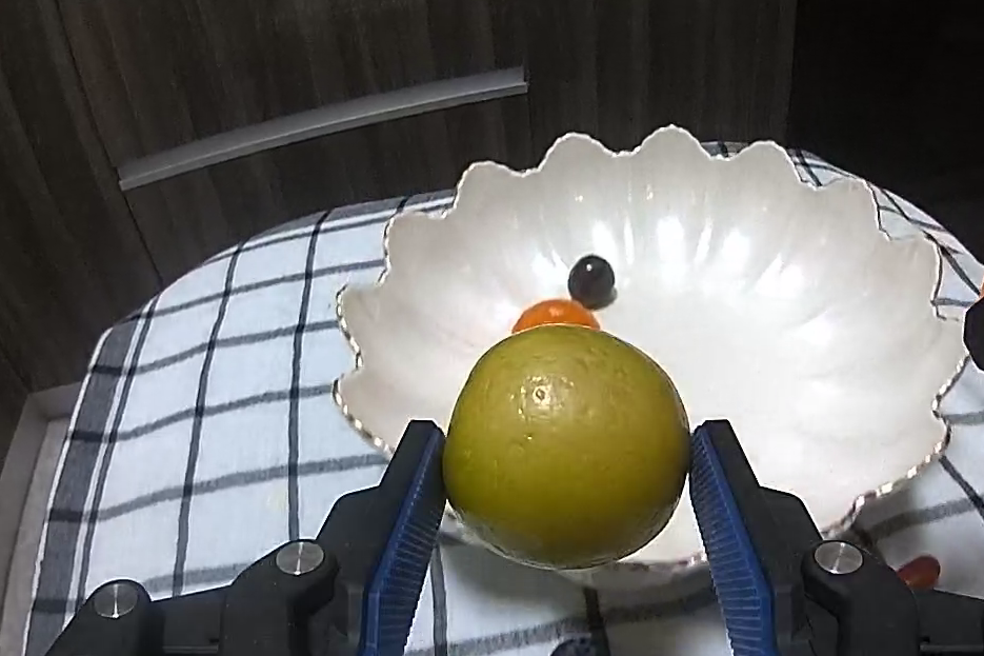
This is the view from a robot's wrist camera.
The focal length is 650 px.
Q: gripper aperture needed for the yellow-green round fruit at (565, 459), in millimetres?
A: 41 mm
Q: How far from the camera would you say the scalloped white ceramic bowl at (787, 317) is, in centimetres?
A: 33.6 cm
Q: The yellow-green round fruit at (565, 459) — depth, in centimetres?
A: 9.6 cm
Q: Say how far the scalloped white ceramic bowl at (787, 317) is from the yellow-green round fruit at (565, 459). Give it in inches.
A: 10.5 in
